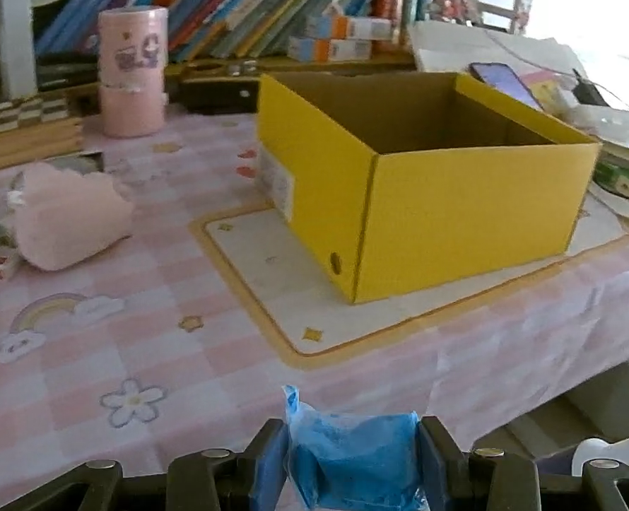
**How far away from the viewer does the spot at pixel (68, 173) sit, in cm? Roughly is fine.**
39 cm

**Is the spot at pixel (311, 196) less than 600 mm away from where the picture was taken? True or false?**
True

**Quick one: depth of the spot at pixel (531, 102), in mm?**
759 mm

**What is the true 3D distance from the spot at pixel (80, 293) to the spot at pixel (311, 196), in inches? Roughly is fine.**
8 in

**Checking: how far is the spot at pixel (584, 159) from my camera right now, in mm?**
410 mm

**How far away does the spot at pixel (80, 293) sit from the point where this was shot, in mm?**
376 mm

